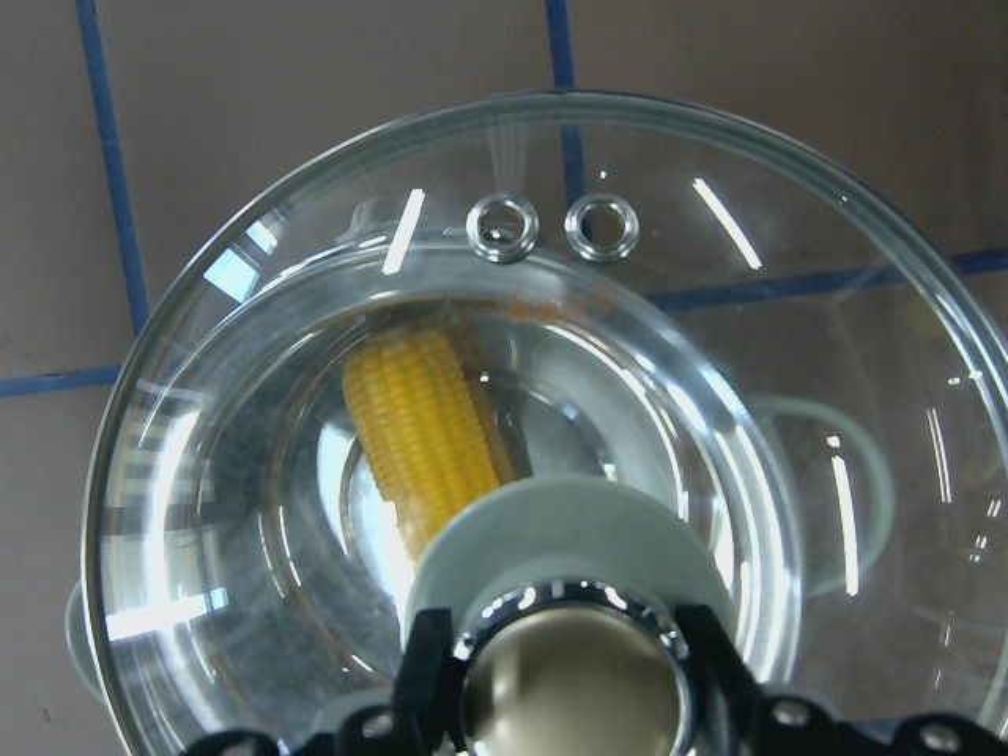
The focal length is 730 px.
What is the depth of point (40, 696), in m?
0.420
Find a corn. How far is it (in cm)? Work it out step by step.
Position in the image: (418, 418)
Endpoints: (369, 459), (489, 412)
Size in the image = √((489 − 369)² + (459 − 412)²) = 129 px
Real size ≈ 4.9 cm
Distance from the camera = focal length × real size ÷ size in the image = 730 × 4.9 ÷ 129 = 27.7 cm
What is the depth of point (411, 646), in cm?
13.5
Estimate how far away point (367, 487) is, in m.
0.275
